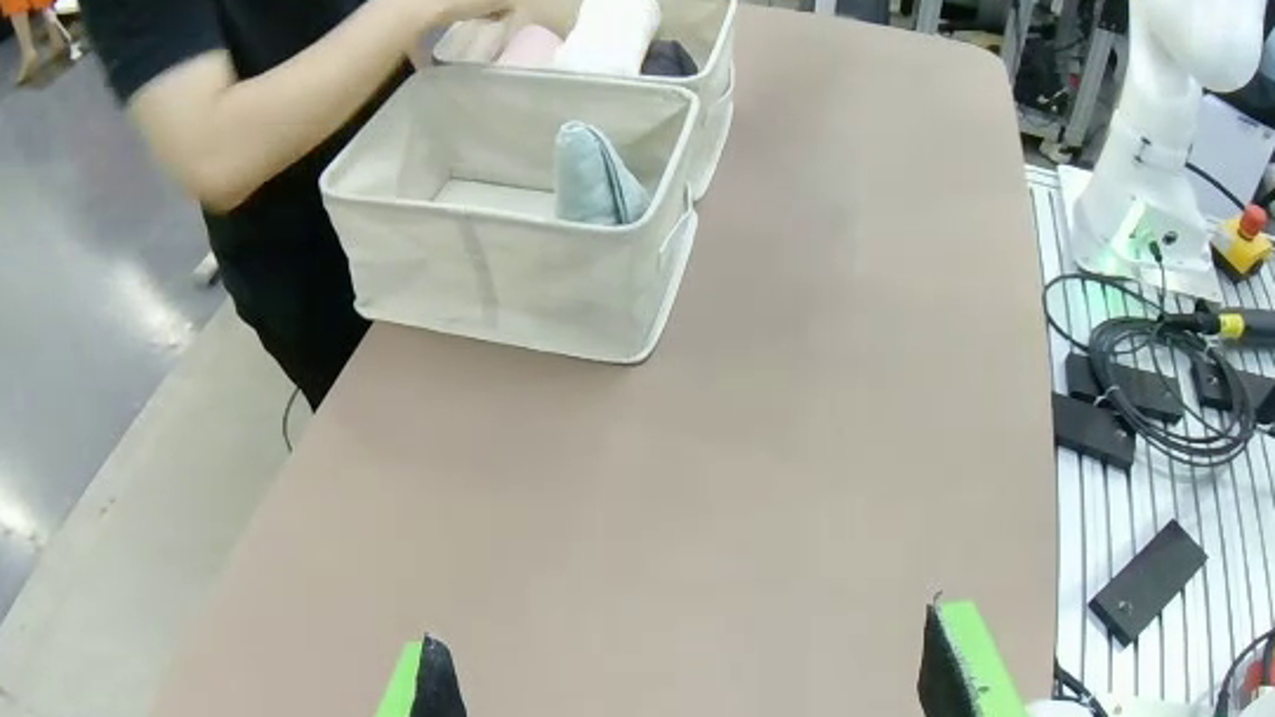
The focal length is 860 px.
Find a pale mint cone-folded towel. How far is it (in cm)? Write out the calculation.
Pixel: (597, 175)
Opposite edges: (603, 135), (603, 225)
Size in the image = 225 − 135 = 90 px
Real size ≈ 6.7 cm
Depth = focal length × real size ÷ size in the image = 860 × 6.7 ÷ 90 = 64.0 cm
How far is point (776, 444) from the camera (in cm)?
65.0
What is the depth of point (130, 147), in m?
2.62
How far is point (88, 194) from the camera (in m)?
2.45
